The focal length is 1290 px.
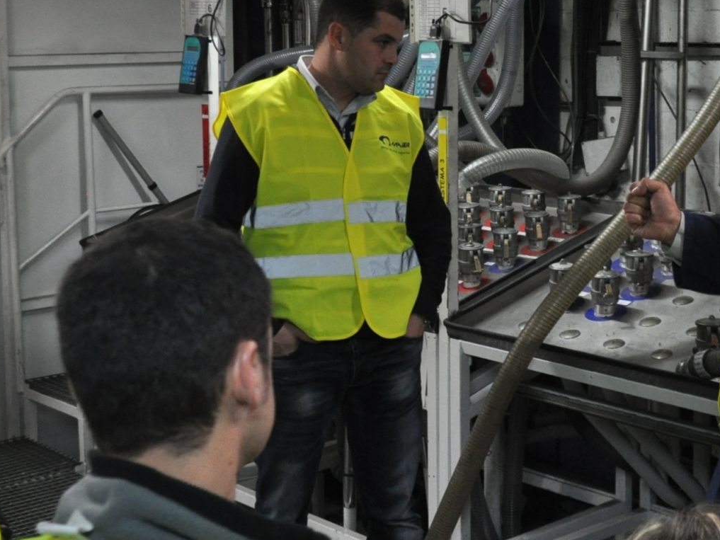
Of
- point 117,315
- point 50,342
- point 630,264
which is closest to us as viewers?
point 117,315

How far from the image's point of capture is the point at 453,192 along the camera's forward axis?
3.44m

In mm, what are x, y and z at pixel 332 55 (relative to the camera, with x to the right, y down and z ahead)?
(-64, -501, 2988)

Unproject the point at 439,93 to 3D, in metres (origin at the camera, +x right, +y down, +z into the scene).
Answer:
(0.21, -0.47, 3.37)

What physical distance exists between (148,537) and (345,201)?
1.99 metres

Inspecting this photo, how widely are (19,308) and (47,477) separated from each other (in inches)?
33.6

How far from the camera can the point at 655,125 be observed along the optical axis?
4510 mm

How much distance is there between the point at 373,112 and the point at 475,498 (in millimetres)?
1393

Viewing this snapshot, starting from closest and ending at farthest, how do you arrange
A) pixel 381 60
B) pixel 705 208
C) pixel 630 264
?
pixel 381 60 → pixel 630 264 → pixel 705 208

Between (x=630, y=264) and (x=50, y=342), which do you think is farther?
(x=50, y=342)

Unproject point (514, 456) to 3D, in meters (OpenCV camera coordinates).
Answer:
(0.49, 0.58, 4.10)

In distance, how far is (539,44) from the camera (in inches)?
192

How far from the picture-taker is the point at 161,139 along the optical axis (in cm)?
618

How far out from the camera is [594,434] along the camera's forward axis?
418 cm

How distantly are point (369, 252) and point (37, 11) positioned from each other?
126 inches

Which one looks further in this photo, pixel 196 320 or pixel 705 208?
pixel 705 208

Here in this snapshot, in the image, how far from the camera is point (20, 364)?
5894 mm

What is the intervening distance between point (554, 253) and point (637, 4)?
0.96 m

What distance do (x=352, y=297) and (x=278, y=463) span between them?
42 centimetres

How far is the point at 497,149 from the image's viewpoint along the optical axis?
13.8ft

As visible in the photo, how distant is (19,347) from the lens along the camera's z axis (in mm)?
5876

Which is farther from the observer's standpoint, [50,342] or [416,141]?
[50,342]

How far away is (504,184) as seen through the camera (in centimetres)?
474
